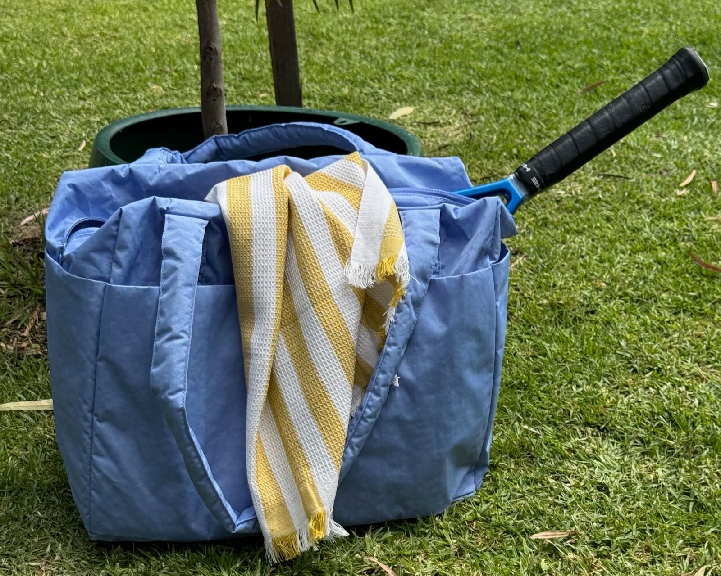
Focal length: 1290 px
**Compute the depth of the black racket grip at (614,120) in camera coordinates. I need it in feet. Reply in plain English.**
Roughly 4.2 ft.

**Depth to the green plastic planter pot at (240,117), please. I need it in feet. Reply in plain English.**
About 5.4 ft.

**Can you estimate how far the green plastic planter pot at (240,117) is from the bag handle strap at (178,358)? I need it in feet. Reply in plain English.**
Best guess: 2.0 ft.

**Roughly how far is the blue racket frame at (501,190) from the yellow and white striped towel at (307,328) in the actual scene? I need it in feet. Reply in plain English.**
Around 0.8 ft, point to point.

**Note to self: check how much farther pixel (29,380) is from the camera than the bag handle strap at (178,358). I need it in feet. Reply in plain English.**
It's 1.1 ft deeper.

